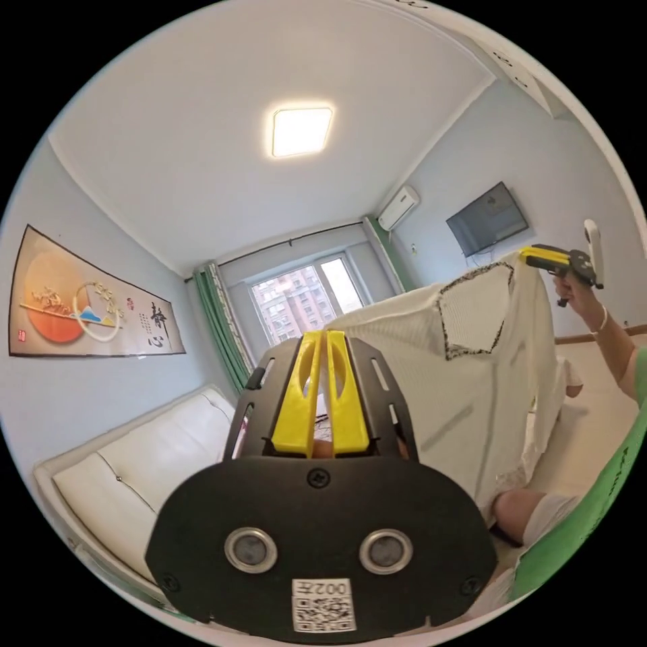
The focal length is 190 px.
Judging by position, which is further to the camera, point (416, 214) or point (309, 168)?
point (416, 214)

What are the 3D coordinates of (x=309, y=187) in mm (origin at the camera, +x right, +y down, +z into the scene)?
(-249, -1954, 2187)

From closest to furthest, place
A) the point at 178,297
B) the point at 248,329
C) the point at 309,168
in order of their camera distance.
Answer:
1. the point at 309,168
2. the point at 178,297
3. the point at 248,329

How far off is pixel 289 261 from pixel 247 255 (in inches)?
30.18

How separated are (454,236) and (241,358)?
147.48 inches

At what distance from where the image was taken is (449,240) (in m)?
2.376

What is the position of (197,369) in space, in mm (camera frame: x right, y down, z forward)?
(-1687, 511, 2126)

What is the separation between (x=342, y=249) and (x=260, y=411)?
391.3 cm

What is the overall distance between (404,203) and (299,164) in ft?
6.071

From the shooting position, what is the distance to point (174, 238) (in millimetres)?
1854

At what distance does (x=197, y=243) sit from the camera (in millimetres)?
2216

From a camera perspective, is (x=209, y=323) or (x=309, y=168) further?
(x=209, y=323)

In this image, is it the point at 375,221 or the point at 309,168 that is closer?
the point at 309,168

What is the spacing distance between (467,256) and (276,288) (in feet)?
10.482

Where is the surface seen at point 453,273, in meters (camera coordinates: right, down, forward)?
(2.001, -0.900, 2.553)

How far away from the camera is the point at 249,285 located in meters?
3.235

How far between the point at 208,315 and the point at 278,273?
4.822ft

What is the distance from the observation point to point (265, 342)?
3122mm

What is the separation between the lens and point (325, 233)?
3.372m

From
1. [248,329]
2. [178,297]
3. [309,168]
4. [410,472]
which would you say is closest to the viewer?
[410,472]

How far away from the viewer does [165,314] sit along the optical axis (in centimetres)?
184.6

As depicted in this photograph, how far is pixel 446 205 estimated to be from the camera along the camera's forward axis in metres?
2.119

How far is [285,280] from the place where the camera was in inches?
136.71
